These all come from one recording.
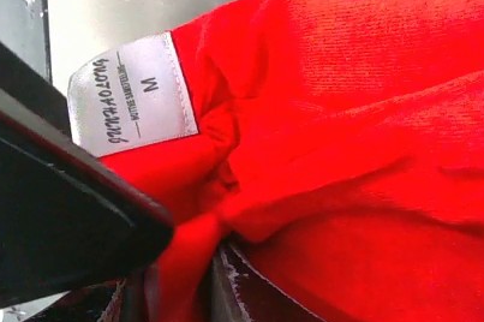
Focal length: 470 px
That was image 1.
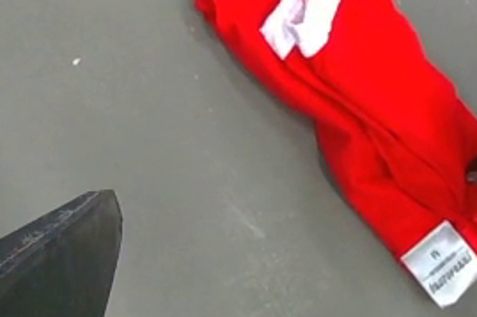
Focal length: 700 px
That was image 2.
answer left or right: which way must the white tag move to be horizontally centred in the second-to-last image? right
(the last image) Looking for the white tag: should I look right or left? right
